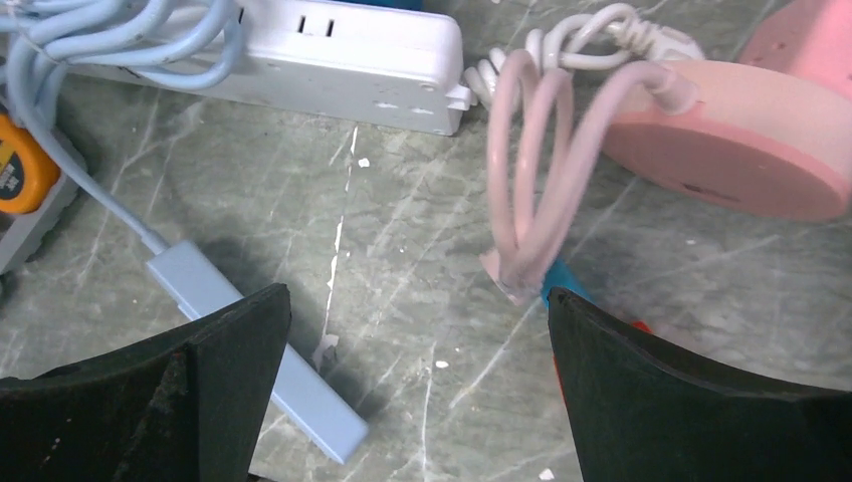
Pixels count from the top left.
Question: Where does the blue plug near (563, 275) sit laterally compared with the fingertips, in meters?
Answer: 0.079 m to the right

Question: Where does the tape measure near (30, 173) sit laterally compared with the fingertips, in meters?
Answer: 0.260 m to the left

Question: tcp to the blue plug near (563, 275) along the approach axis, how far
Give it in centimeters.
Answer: 6.3 cm

